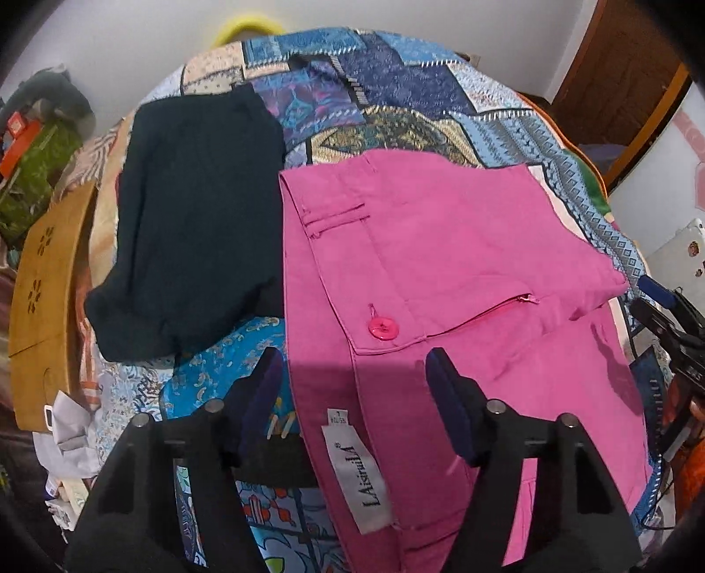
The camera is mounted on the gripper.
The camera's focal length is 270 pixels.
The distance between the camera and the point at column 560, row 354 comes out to 16 centimeters.
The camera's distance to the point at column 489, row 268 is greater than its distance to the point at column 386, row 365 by 5 centimeters.
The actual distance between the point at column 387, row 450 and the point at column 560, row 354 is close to 15 centimeters.
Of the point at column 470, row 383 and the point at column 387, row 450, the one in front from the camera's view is the point at column 470, row 383.
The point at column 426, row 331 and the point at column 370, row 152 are 17 centimeters apart.
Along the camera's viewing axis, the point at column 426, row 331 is 15 centimeters out.
